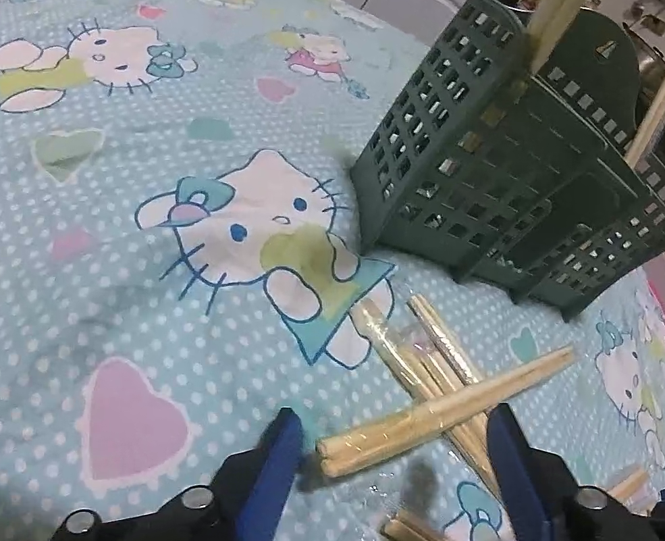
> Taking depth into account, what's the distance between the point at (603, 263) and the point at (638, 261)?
2.8 centimeters
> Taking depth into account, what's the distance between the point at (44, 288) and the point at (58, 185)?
4.7 centimeters
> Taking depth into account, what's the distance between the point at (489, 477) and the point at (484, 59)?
16.6 centimeters
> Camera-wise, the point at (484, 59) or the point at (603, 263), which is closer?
the point at (484, 59)
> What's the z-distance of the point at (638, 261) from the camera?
21.4 centimeters
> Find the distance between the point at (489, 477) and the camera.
14.0 centimeters
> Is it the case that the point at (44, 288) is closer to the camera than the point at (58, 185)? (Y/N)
Y
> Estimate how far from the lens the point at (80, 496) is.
7.9 centimeters
